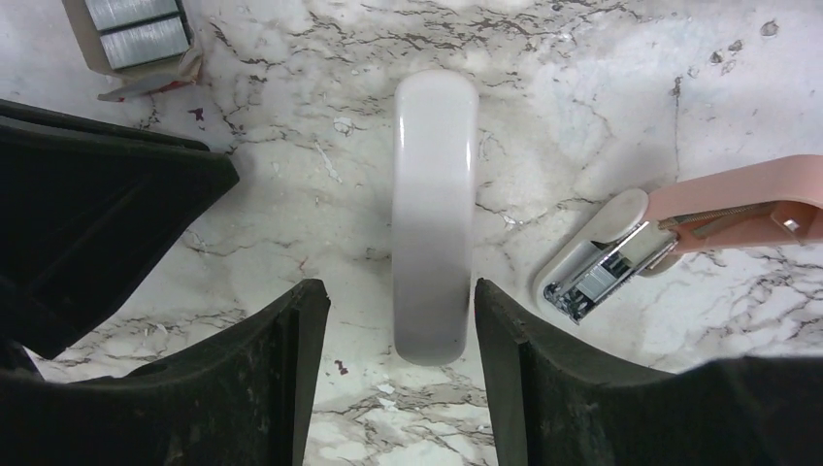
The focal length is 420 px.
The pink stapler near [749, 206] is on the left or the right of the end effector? Right
